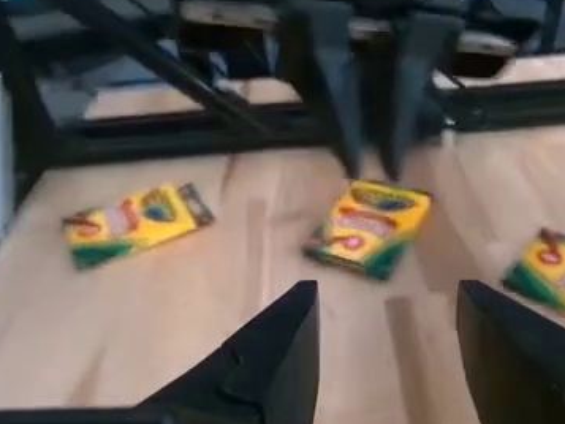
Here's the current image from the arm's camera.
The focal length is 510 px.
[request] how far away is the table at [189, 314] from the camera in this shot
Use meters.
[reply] 0.375 m
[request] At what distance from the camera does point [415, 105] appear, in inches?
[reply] 8.9 in
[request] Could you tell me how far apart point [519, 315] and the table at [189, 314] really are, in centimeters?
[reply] 31.7 cm
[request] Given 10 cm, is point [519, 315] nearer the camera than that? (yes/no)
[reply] yes
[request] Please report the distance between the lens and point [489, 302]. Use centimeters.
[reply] 8.7 cm
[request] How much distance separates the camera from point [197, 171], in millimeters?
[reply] 526 mm
